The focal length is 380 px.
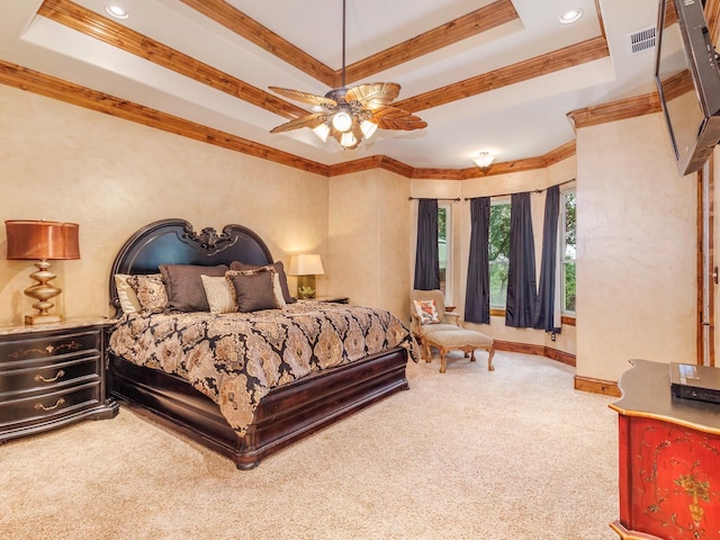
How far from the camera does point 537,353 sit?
544 cm

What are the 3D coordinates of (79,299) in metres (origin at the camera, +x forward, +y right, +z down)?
(3.39, -2.51, 0.27)

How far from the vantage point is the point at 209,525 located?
6.03 ft

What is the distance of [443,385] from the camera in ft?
13.2

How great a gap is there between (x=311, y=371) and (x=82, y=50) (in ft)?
9.93

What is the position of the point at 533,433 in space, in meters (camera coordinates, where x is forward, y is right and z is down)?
(2.86, 1.31, 1.24)

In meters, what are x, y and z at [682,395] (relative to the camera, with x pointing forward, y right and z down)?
(1.23, 1.04, 0.41)

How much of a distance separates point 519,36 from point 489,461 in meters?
3.21

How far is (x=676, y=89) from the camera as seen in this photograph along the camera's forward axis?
1827 mm

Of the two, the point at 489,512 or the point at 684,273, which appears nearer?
the point at 489,512

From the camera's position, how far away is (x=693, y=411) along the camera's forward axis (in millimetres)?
1126

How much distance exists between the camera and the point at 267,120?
4316 mm

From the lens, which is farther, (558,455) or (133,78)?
(133,78)

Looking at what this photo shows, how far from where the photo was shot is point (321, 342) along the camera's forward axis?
9.73ft

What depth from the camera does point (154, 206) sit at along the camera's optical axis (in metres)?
3.90

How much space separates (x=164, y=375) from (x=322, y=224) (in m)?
3.42

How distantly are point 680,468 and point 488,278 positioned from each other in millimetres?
4866

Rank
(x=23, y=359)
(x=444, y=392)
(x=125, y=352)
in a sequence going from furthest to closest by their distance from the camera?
(x=444, y=392), (x=125, y=352), (x=23, y=359)

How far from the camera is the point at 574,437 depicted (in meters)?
2.80

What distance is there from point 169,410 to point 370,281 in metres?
3.11

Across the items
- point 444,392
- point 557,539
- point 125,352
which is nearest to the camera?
point 557,539

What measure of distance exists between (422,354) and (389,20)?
12.9 feet

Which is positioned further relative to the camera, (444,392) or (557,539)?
(444,392)
